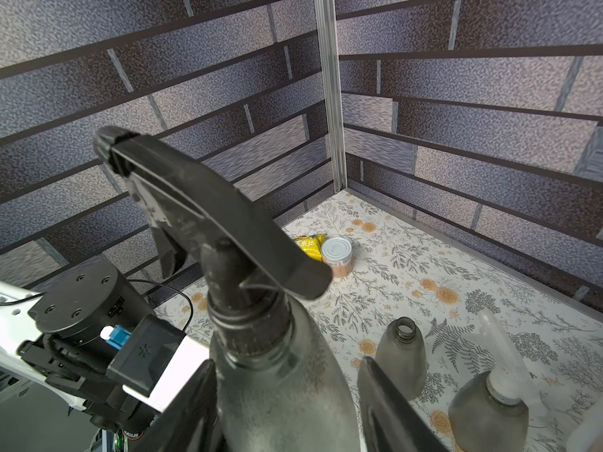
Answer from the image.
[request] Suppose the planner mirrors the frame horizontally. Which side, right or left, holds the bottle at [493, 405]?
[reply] Left
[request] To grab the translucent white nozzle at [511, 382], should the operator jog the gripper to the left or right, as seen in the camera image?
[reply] Right
